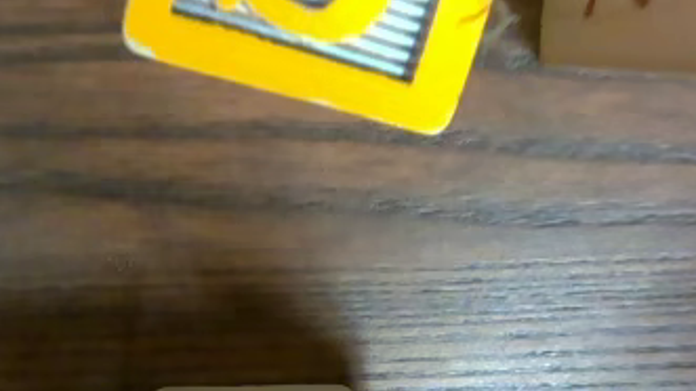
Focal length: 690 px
Question: Check if the spot at pixel 594,263 is closer to camera than the spot at pixel 51,171. (Y/N)
Answer: N

Question: How distant is the spot at pixel 594,263 from the spot at pixel 183,200?
Answer: 6.1 cm

Question: What's the distance to the spot at pixel 70,249 from the camera position?
Answer: 8.9 cm

Question: Work out how far the spot at pixel 249,301 is from the camera's viewpoint.
Answer: 9.6 cm

Question: Camera-to-spot at pixel 385,354 range?
Answer: 10.3 cm

Question: How far is the spot at pixel 484,331 from where the picture was taken?
Answer: 10.6 cm

Question: depth from camera for the spot at pixel 183,200
Answer: 9.1 cm

